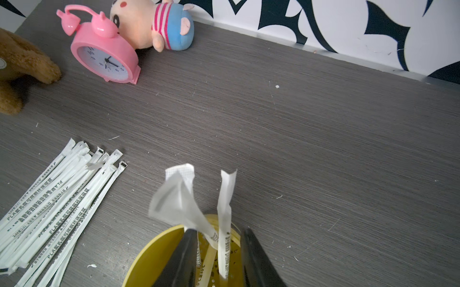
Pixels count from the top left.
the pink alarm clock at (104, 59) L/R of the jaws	left
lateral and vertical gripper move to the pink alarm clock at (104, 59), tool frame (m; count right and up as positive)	[-0.228, 0.087]
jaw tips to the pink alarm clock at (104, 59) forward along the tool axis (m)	0.282
